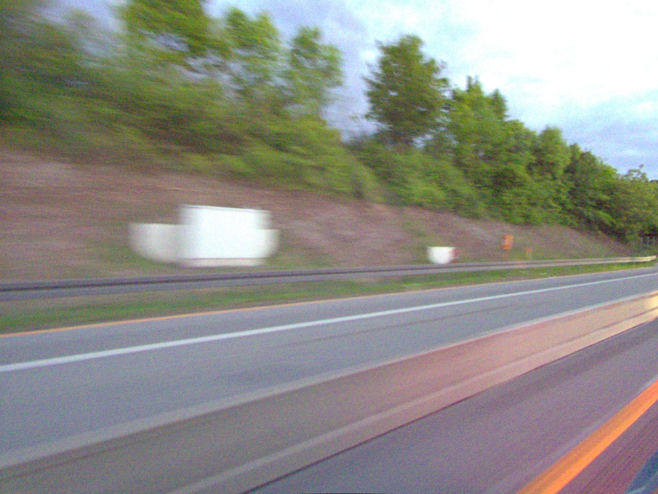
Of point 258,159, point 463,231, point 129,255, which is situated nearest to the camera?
point 129,255

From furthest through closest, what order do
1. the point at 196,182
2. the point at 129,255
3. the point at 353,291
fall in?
the point at 196,182, the point at 129,255, the point at 353,291

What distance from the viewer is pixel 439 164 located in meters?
31.4

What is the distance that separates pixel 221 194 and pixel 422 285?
31.9 feet

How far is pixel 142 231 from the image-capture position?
45.8 feet

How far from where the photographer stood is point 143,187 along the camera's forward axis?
54.1 feet

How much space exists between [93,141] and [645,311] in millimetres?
19910

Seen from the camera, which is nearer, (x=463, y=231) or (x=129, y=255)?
(x=129, y=255)

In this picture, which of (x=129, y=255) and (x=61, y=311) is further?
(x=129, y=255)

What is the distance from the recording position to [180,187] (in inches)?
688

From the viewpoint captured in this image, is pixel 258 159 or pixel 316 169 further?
pixel 316 169

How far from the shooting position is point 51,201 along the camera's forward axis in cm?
1373

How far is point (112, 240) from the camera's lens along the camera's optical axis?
1334cm

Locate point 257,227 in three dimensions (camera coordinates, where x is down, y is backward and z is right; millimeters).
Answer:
(-662, -14474, -2505)

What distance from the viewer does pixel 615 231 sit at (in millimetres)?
44719

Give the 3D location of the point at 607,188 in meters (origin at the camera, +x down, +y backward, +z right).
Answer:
(-6.22, -44.06, 30.99)

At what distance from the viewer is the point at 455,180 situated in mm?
29665

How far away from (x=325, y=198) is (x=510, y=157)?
22.1 m

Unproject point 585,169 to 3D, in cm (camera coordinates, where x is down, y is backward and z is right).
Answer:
(-778, -4137, 2675)

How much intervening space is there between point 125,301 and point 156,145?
11659 mm

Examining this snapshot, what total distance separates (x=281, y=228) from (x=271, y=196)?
2426mm

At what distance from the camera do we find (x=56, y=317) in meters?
7.62

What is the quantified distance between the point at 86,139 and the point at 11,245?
7980 millimetres
